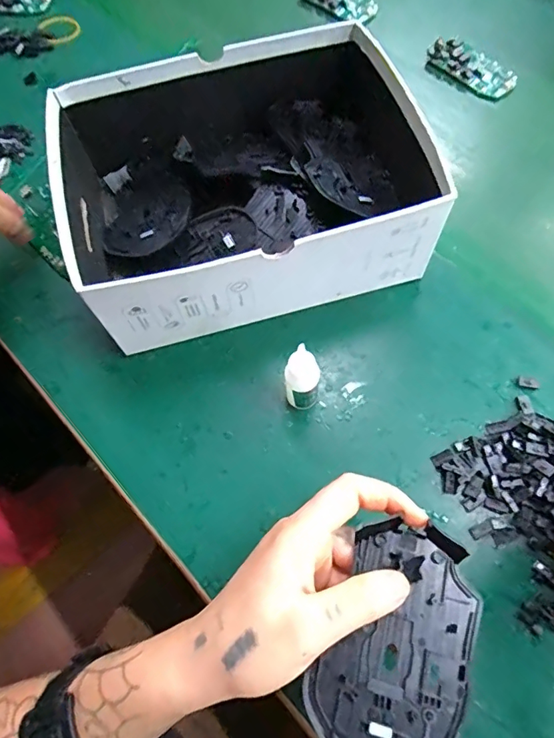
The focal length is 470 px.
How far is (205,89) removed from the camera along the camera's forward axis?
37.8 centimetres

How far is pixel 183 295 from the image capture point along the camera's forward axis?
29.9cm

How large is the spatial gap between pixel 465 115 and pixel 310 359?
33.9cm

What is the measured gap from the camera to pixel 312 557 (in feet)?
0.766

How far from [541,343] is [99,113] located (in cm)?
38.1

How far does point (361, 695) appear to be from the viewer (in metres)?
0.222

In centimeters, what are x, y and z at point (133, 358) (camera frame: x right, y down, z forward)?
(-11.0, -0.8, 36.0)

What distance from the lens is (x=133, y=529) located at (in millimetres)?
1016

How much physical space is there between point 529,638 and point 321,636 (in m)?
0.144

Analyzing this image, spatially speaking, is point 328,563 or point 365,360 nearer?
point 328,563

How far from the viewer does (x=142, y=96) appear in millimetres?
373

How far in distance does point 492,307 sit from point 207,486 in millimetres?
251

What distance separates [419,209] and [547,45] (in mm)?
378

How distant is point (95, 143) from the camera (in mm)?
389

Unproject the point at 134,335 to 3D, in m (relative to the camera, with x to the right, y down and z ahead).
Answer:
(-0.101, -0.023, 0.334)

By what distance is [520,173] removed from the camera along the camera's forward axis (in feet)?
1.405

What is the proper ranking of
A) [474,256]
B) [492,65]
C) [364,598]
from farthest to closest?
[492,65], [474,256], [364,598]

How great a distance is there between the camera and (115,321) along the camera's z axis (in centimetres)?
31.1

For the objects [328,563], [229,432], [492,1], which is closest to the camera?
[328,563]

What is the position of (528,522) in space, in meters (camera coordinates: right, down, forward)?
(0.155, 0.095, 0.292)

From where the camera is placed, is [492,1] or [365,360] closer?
[365,360]

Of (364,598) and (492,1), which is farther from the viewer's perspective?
(492,1)

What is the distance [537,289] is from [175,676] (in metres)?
0.358
